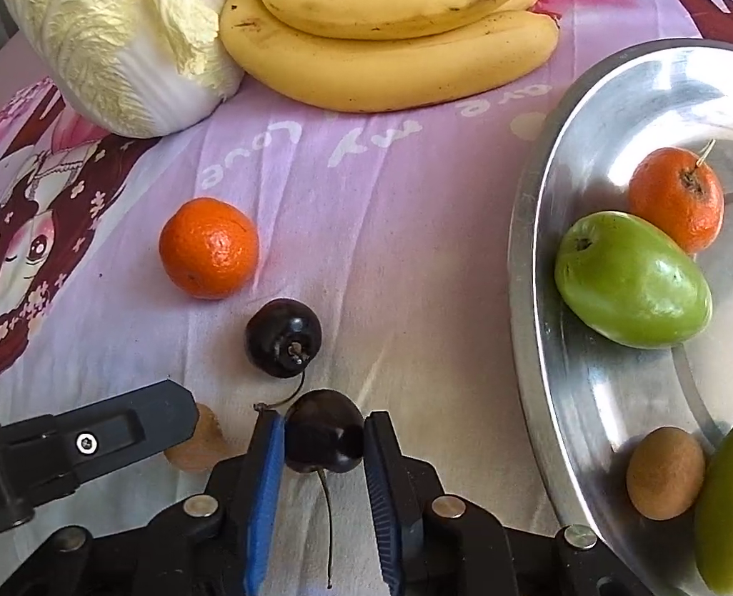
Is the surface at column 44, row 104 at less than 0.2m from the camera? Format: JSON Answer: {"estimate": false}
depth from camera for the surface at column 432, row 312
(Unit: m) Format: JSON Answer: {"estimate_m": 0.146}
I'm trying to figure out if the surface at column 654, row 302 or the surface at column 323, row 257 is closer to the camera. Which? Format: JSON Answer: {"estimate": "surface at column 654, row 302"}
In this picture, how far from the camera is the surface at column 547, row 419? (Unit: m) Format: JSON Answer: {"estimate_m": 0.097}
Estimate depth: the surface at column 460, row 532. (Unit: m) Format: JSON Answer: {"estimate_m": 0.071}
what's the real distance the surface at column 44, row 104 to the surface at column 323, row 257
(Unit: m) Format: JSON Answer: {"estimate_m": 0.407}
